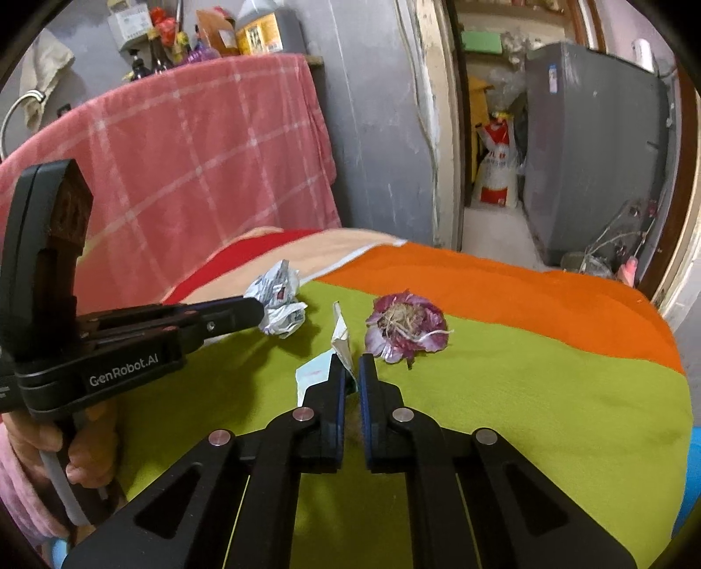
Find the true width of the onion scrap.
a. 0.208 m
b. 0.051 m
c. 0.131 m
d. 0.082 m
b
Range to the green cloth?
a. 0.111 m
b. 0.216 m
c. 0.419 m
a
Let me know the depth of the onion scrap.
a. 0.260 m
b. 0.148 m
b
